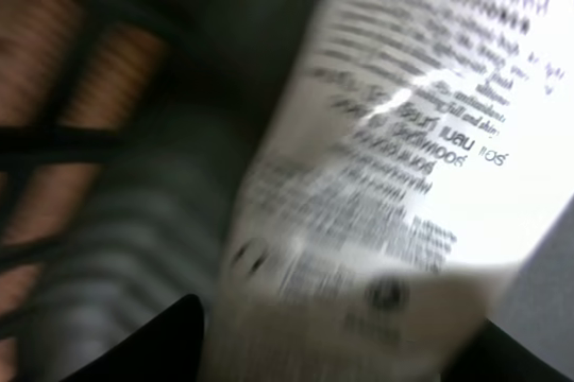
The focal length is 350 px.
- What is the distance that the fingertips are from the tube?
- My estimate: 2.4 in.
